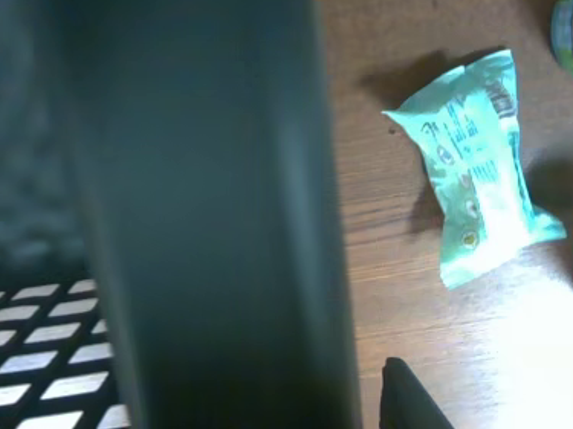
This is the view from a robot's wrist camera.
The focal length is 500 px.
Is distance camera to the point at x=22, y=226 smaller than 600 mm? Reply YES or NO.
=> YES
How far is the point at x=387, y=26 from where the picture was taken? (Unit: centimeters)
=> Around 29 cm
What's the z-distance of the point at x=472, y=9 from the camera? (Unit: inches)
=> Around 11 in
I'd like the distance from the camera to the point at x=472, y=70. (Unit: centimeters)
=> Around 28 cm
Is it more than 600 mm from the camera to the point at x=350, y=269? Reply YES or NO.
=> NO
